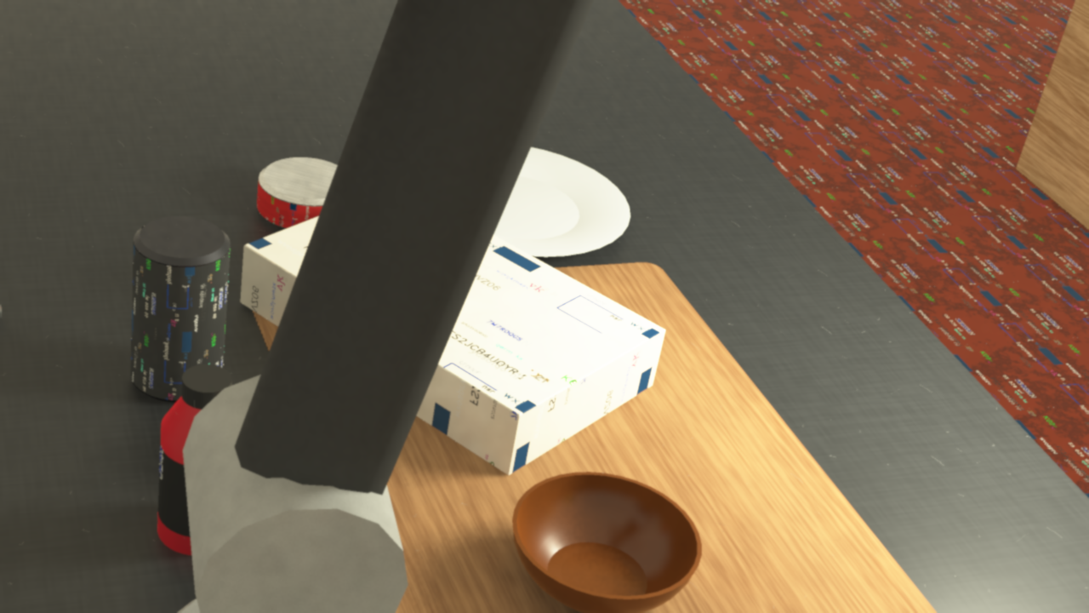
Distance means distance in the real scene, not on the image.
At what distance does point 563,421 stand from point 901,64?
3109mm

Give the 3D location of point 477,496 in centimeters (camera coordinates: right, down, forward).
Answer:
(-4.7, 13.3, 108.9)

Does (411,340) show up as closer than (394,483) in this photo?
Yes

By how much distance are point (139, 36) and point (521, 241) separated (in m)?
0.539

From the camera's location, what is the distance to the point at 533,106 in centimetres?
69.3

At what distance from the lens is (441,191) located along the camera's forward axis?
69.8cm

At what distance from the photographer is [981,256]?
3173 millimetres

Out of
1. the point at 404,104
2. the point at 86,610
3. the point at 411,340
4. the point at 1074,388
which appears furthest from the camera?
the point at 1074,388

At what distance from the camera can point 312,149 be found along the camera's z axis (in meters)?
1.497

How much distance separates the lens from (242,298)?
1.245 m

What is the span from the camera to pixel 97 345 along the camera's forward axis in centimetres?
117.2

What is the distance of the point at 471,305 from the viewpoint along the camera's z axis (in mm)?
1197

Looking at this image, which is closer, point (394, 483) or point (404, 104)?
point (404, 104)

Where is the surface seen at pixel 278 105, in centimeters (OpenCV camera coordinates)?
(-26.7, -20.2, 156.6)

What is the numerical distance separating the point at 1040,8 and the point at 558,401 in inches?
153.20

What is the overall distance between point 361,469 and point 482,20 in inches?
9.52

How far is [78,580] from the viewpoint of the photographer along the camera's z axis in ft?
3.154
